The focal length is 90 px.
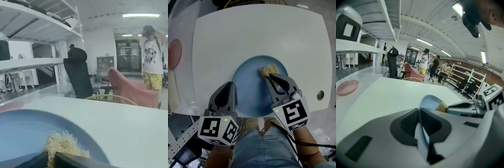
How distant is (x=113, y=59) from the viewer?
487.0 centimetres

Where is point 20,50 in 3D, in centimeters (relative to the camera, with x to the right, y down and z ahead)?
(-232.0, -141.5, 312.2)

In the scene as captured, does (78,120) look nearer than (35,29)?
Yes

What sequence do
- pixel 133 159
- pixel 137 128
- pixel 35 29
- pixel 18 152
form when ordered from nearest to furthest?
pixel 18 152
pixel 133 159
pixel 137 128
pixel 35 29

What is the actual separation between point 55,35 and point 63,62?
69.3 cm

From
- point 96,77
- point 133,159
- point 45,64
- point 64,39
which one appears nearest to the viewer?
point 133,159

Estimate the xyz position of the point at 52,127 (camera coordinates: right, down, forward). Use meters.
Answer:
(-0.051, 0.073, 0.141)

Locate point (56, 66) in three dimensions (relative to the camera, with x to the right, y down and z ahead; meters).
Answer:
(-0.540, -0.370, 1.902)

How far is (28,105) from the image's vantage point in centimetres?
44.2

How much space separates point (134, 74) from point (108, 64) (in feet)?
4.841

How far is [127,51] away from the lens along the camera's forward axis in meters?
4.873

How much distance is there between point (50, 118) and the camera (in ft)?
0.482

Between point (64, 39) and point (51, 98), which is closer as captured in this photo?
point (51, 98)

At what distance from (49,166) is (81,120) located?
22.7 centimetres

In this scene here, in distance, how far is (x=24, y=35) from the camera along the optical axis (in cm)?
101.3

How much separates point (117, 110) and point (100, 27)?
205.61 inches

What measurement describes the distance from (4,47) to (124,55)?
5225mm

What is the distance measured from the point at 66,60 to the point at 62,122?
882 mm

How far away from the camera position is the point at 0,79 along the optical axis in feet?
11.414

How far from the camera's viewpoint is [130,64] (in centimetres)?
498.5

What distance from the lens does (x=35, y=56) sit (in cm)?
405.0

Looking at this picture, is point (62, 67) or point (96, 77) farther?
point (96, 77)

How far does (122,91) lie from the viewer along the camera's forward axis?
4.346 ft
